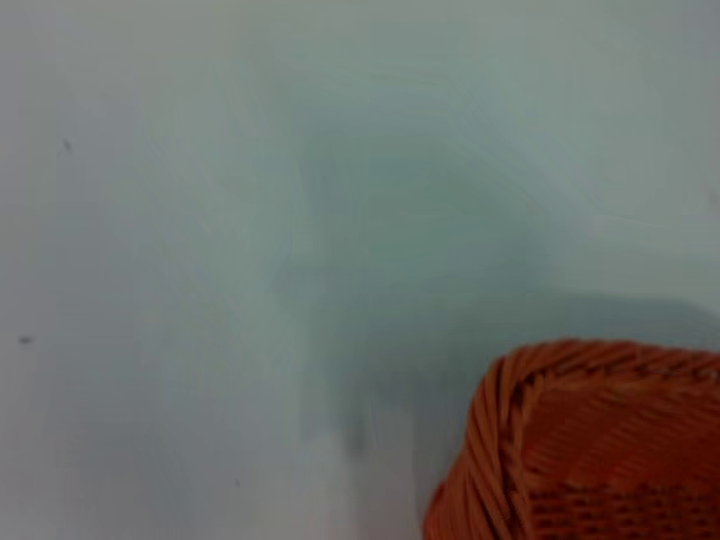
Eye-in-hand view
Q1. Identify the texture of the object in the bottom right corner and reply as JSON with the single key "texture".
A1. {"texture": "woven wicker"}

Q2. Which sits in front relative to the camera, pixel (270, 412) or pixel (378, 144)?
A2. Pixel (270, 412) is nearer the lens.

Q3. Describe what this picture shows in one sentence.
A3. A reddish-orange woven basket is partly visible in the lower right corner against a plain, pale surface with soft shadows and a few small dark specks.

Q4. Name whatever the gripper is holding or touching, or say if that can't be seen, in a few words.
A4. Can't be seen; no gripper in view

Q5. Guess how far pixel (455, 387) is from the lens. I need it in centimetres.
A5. Around 31.1cm.

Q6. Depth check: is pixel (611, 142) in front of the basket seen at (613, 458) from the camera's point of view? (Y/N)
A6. N

